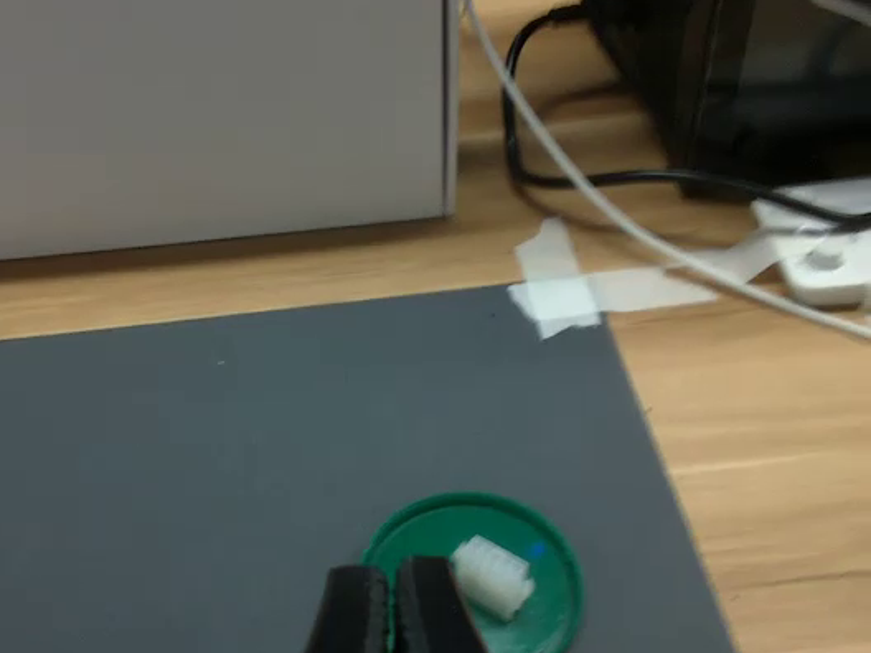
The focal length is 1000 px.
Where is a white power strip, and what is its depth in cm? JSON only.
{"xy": [822, 258], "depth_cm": 49.5}
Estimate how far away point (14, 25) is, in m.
0.481
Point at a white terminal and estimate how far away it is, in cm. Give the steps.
Location: (490, 577)
Opposite edges: (451, 556), (526, 600)
Size in pixels = sqrt((526 - 451)^2 + (600 - 556)^2) = 87 px
Real size: about 3.4 cm
Distance = focal length * real size / size in pixels = 1000 * 3.4 / 87 = 39.1 cm
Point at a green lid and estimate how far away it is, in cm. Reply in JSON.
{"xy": [550, 602], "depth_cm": 37.7}
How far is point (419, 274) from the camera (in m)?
0.534
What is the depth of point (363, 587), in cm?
15.7
